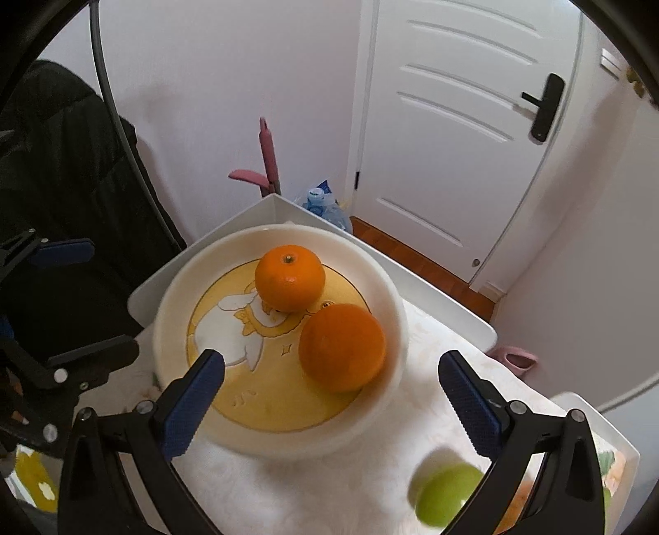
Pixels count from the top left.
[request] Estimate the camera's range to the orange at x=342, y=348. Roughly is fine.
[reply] About 15 centimeters.
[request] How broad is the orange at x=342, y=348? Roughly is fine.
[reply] About 6 centimeters.
